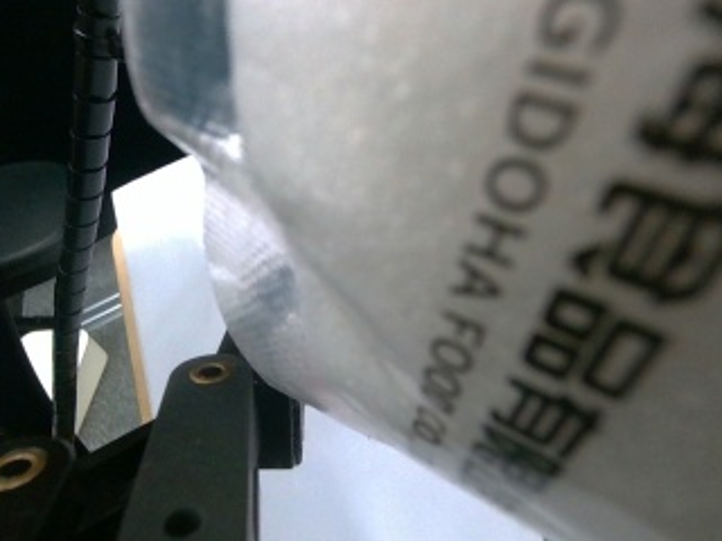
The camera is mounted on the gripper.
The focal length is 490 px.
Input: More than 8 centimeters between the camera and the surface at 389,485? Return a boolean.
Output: true
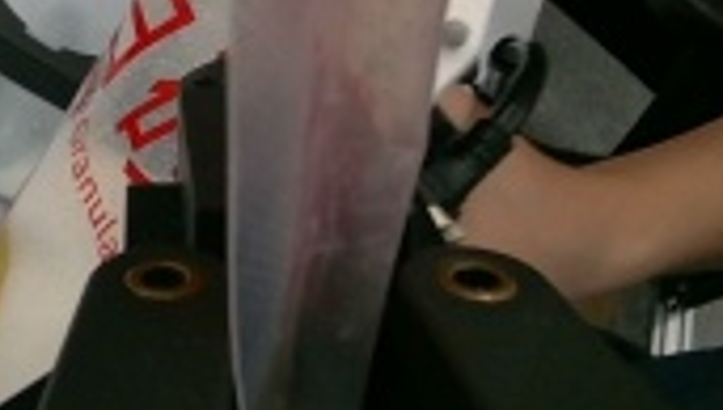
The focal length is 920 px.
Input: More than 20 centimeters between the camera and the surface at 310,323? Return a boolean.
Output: false
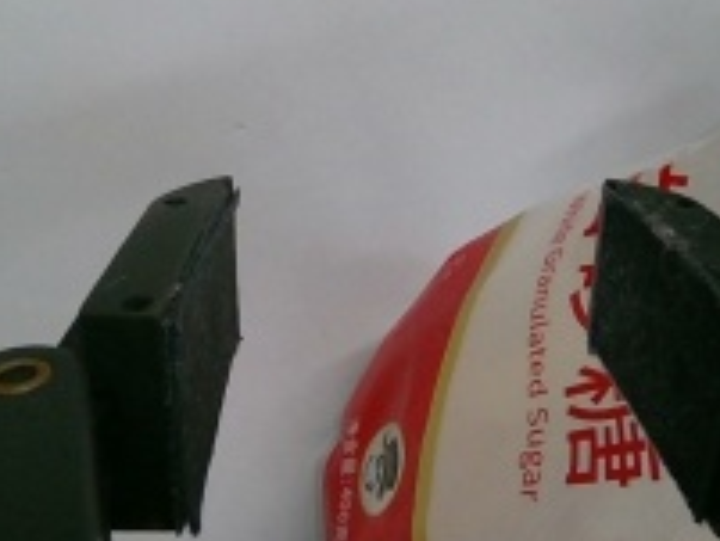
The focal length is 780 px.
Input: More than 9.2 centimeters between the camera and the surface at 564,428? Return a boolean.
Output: true
